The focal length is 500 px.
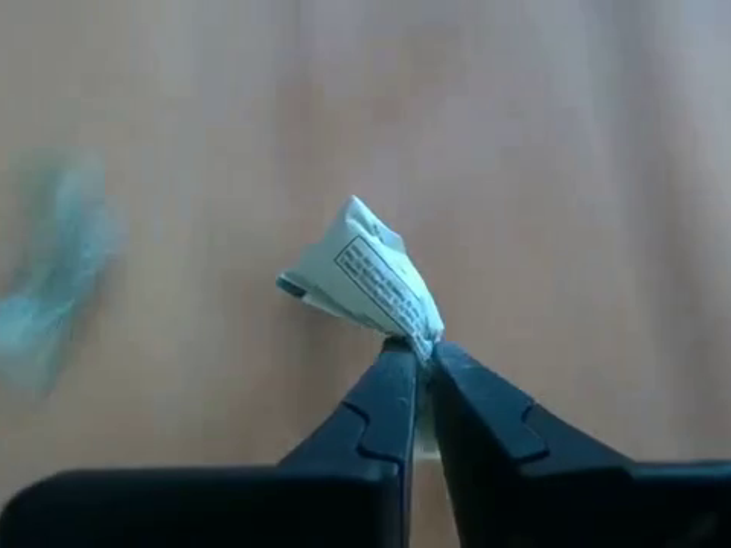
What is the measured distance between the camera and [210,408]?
0.11 m

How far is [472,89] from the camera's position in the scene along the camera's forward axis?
0.445 feet

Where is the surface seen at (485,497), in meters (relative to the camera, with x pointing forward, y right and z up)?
(0.068, 0.017, -0.031)

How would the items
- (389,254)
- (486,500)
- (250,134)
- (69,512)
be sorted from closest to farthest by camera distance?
(69,512) → (486,500) → (389,254) → (250,134)

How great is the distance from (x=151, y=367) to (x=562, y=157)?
4.62 inches

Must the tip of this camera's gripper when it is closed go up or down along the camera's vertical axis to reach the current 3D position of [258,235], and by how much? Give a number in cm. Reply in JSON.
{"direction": "up", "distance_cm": 2.8}

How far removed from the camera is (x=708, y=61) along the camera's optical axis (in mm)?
145

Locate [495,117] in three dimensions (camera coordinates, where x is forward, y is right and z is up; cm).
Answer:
(13.4, 3.6, 4.3)

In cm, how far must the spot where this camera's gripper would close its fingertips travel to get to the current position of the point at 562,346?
3.8

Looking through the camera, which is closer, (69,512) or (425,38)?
(69,512)

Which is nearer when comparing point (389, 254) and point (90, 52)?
point (389, 254)

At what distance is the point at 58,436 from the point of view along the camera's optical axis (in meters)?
0.11

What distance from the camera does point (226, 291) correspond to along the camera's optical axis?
118 mm

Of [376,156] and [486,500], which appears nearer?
[486,500]

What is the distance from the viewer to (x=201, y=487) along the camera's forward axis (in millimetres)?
35

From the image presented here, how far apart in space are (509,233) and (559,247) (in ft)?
0.05

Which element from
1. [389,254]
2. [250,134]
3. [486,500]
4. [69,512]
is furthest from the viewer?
[250,134]

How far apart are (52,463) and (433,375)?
84 millimetres

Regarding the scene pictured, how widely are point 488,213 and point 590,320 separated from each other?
0.124 feet

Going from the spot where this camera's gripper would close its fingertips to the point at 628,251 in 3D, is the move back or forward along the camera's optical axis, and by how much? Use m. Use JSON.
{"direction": "forward", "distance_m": 0.020}

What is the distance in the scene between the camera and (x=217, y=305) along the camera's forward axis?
0.384ft

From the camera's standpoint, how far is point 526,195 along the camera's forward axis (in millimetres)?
130

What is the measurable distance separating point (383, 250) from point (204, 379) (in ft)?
0.17

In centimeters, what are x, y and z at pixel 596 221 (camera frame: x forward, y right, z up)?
(13.0, 6.2, 1.4)

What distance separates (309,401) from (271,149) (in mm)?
63

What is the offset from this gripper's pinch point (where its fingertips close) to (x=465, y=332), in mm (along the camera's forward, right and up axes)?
(12, 11, 5)

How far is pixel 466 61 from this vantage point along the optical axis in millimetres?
138
